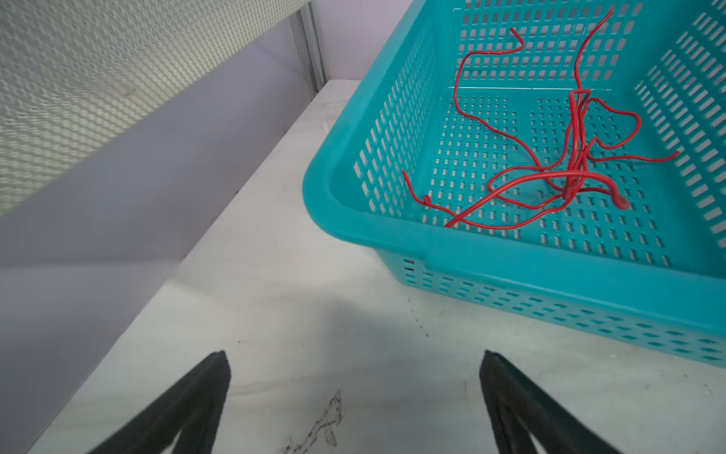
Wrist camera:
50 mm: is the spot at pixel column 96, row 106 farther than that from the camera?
Yes.
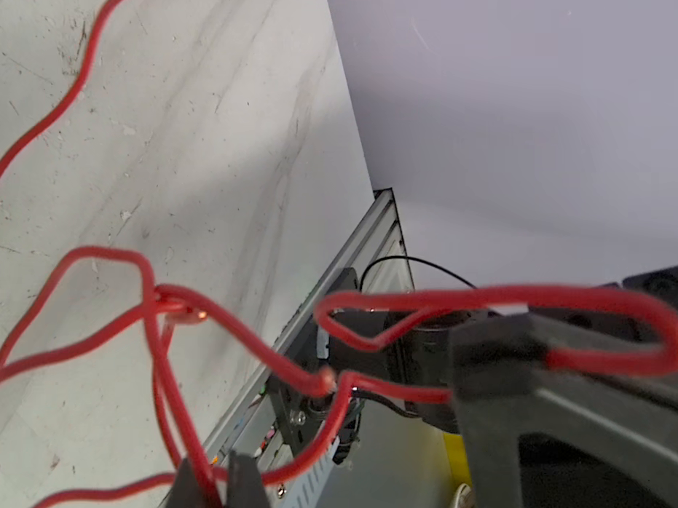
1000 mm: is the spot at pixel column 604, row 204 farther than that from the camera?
No.
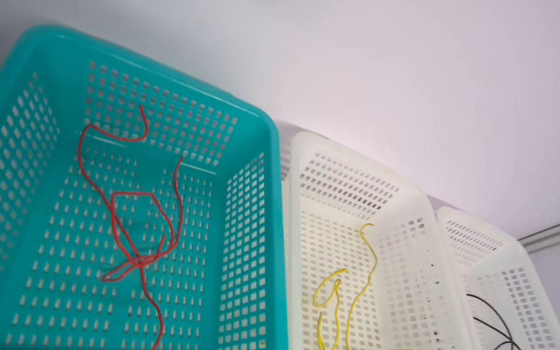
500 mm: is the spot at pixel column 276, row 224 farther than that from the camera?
No.
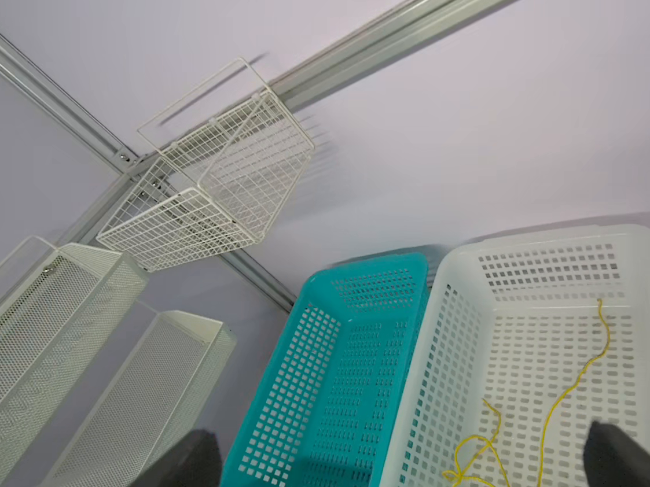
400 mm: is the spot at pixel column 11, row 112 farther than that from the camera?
Yes.
